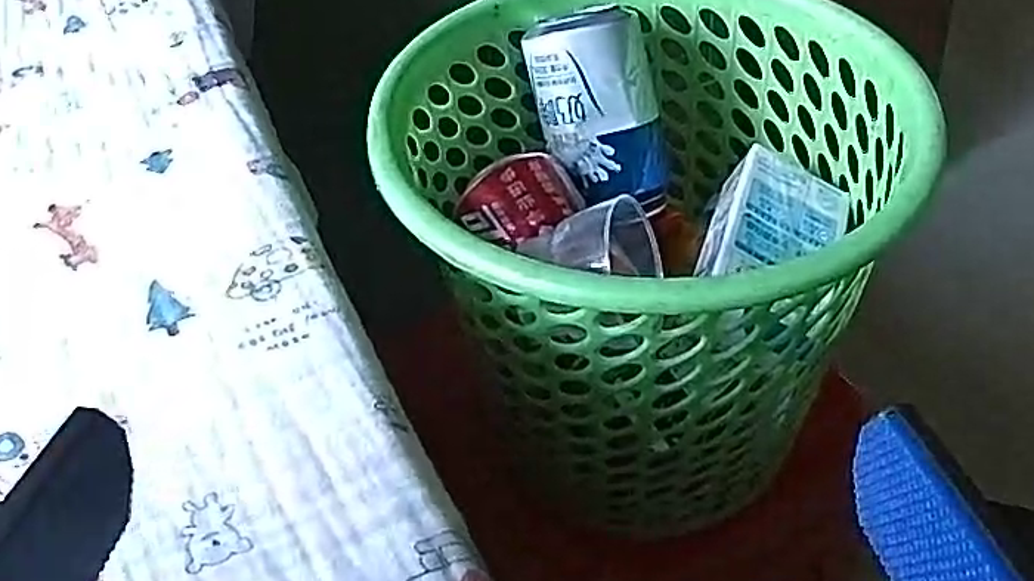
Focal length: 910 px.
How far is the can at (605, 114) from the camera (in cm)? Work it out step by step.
Actual size ≈ 6.3 cm
Opposite edges: (543, 130), (658, 101)
Size in the image = √((658 - 543)² + (130 - 101)²) = 119 px
Depth = focal length · actual size / size in the image = 910 · 6.3 / 119 = 48.2 cm
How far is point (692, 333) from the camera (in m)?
0.348
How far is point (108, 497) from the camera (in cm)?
9.9
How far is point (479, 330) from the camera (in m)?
0.418
